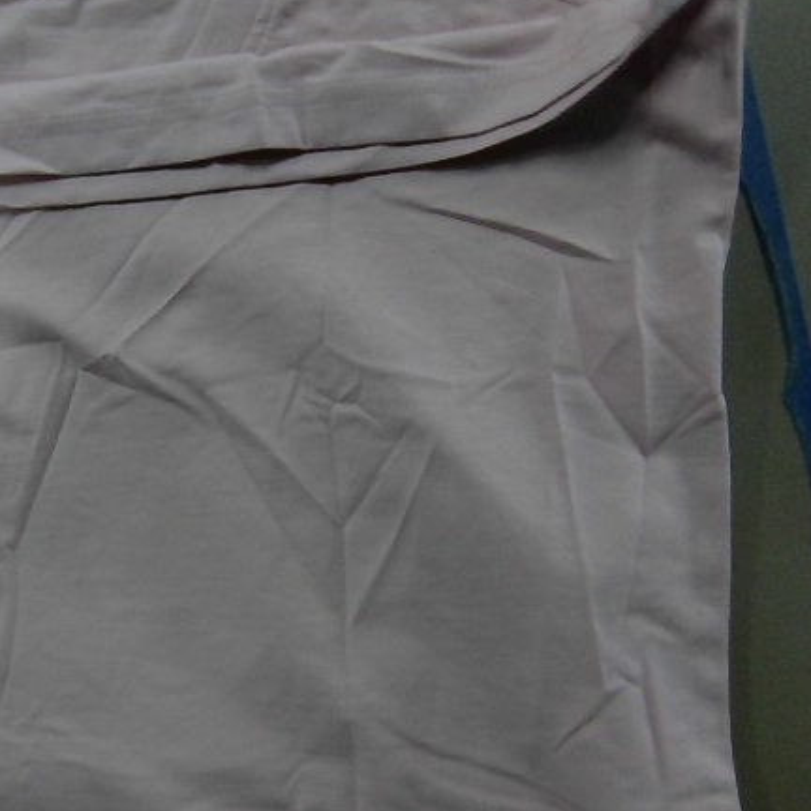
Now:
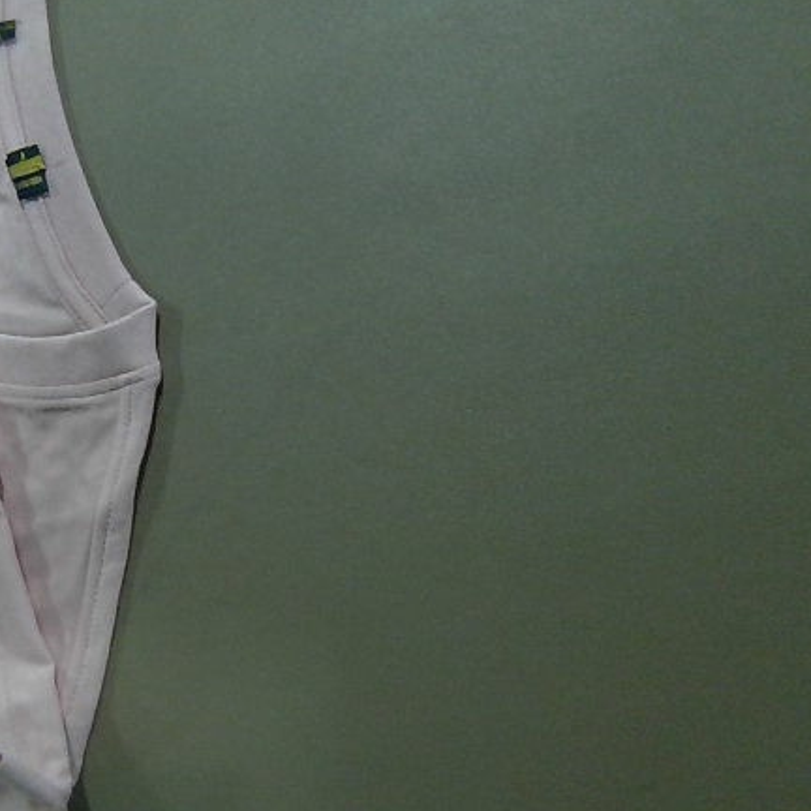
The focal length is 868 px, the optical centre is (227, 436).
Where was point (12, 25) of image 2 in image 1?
out of view
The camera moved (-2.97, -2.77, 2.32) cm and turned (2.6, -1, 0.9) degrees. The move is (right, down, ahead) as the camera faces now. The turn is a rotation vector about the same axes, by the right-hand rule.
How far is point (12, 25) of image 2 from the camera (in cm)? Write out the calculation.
Same point in image 1: out of view, so can't triangulate
Depth ≈ 29.0 cm
